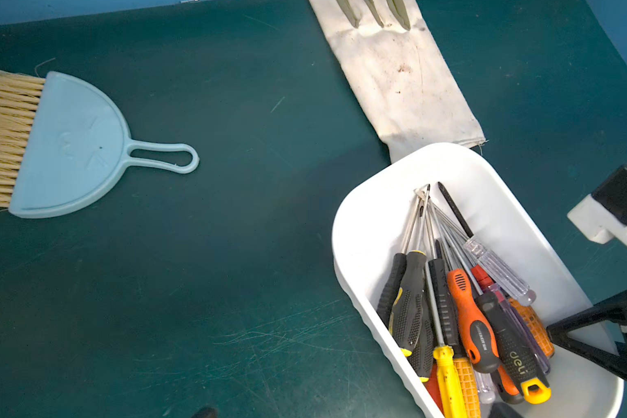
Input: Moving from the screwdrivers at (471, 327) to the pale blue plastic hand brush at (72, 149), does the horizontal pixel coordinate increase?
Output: No.
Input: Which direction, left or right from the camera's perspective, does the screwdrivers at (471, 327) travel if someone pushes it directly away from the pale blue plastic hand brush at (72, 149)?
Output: Right.
